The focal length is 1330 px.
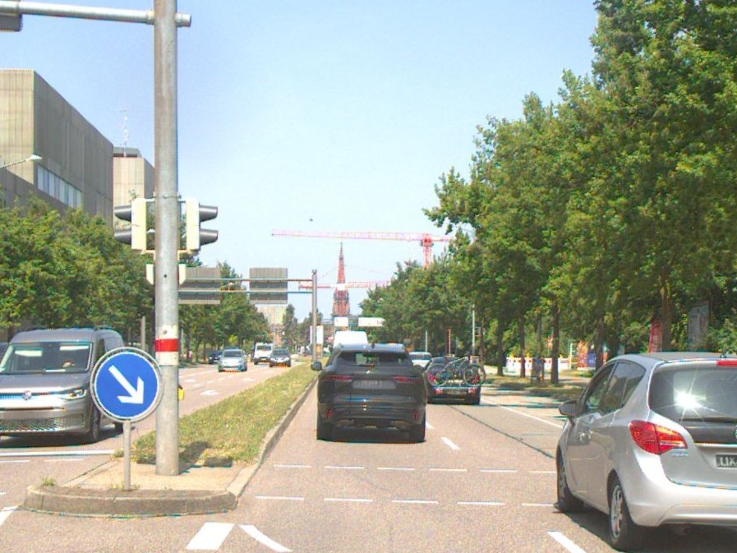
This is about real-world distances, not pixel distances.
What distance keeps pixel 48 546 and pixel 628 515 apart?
178 inches

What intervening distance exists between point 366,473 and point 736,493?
24.4ft

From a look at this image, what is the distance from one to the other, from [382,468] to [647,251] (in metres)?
21.5

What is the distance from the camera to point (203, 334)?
12.7 m

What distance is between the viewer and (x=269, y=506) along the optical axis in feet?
42.0

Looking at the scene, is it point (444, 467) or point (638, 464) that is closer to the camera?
point (638, 464)

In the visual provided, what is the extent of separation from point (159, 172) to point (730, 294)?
48.8 metres

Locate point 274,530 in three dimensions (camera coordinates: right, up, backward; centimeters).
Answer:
(-80, -206, -1121)

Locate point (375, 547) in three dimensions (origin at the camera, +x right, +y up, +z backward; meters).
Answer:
(0.05, -2.01, -10.22)

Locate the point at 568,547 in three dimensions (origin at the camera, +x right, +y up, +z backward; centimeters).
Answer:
(160, -206, -1050)

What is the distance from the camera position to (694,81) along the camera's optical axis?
27003 millimetres

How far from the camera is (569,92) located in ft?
125

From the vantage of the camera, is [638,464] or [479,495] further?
[479,495]

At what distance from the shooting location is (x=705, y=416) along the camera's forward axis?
9.88 meters

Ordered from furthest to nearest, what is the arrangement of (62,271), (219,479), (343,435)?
(62,271) → (343,435) → (219,479)

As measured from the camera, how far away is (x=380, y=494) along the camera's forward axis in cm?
1420

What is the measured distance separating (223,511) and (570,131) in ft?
90.1

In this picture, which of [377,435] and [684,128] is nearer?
[377,435]

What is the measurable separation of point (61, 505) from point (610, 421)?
5.09m

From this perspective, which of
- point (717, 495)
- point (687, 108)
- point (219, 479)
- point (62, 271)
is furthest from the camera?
point (62, 271)

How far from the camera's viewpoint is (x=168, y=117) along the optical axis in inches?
626

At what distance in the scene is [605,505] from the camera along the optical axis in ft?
38.4

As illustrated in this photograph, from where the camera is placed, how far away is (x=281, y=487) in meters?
14.6
